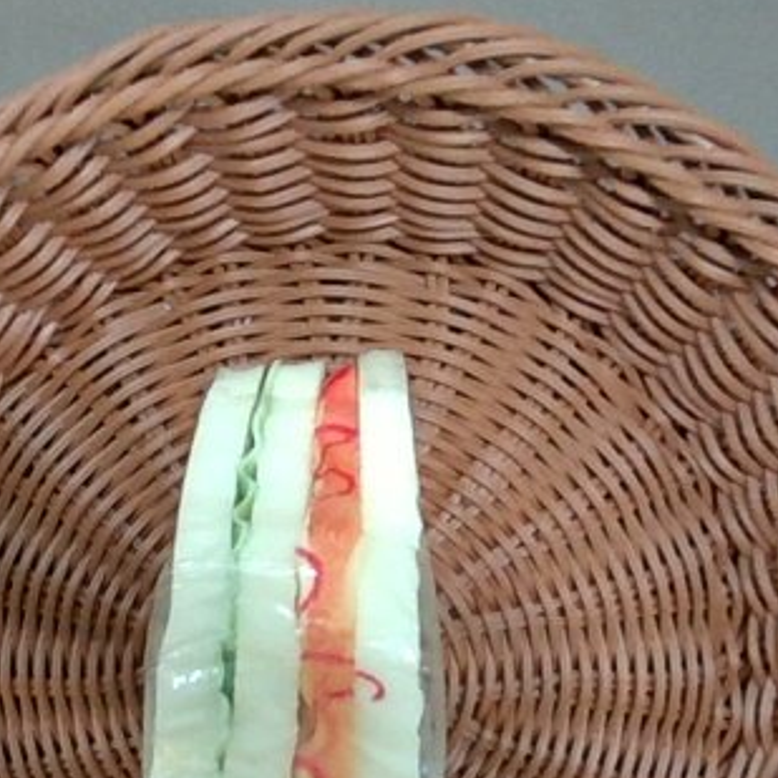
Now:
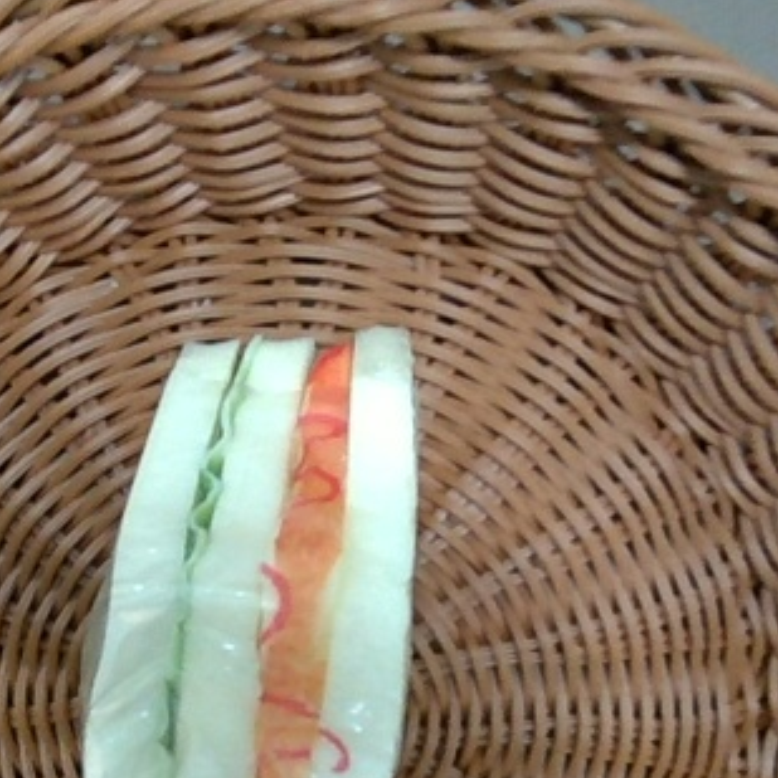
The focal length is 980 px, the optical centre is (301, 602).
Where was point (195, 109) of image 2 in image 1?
[238, 158]
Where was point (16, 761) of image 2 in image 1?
[88, 726]
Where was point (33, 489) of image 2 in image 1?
[101, 486]
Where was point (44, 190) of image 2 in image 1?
[109, 229]
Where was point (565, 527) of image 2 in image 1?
[563, 506]
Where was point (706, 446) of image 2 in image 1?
[685, 433]
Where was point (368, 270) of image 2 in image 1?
[387, 288]
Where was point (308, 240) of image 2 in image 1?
[334, 264]
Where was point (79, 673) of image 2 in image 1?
[144, 644]
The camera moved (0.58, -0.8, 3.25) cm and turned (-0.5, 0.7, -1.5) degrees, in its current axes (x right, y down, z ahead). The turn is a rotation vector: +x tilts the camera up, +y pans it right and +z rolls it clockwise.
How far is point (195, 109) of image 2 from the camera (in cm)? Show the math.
Same point in image 1: (238, 158)
Lens distortion: small
Corrected for the turn = (238, 158) rotated by (0.5, -0.7, 1.5) degrees = (238, 146)
Shift in x = 238 - 195 = 43 px
Pixels from centre = 238 - 301 = -63 px
Depth = (focal length * move right - pixels from centre * move ahead) / shift = (980 * 0.58 - (-63) * 3.25) / 43 = (568.4 - (-204.75)) / 43 = 773.15 / 43 = 18.0 cm
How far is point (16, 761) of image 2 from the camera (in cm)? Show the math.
Same point in image 1: (88, 726)
Lens distortion: small
Corrected for the turn = (88, 726) rotated by (0.5, -0.7, 1.5) degrees = (73, 712)
Shift in x = 73 - 16 = 57 px
Pixels from centre = 73 - 301 = -228 px
Depth = (focal length * move right - pixels from centre * move ahead) / shift = (980 * 0.58 - (-228) * 3.25) / 57 = (568.4 - (-741)) / 57 = 1309.4 / 57 = 23.0 cm
